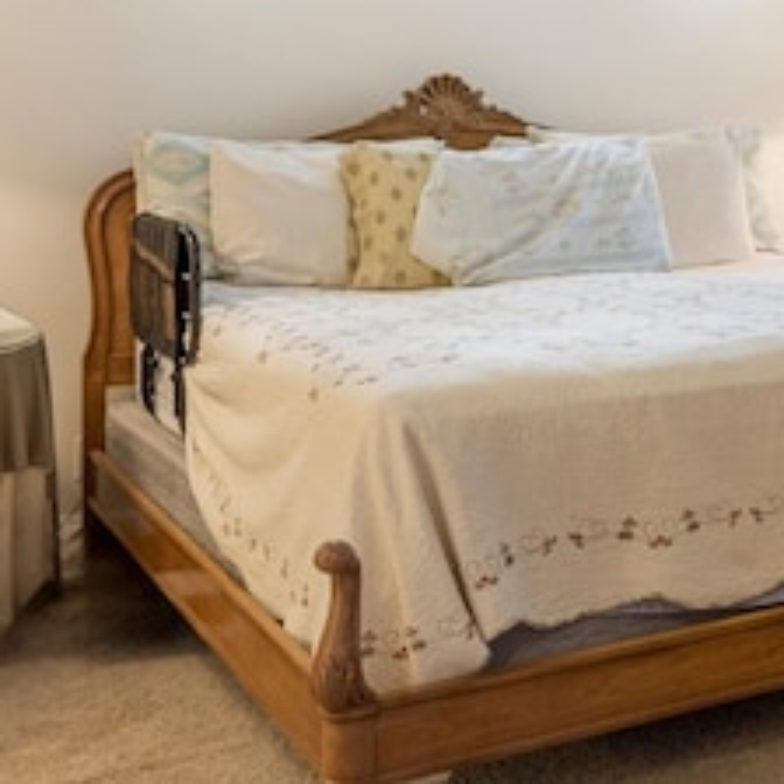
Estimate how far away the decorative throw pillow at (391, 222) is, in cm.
368.9
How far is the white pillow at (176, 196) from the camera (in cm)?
364.1
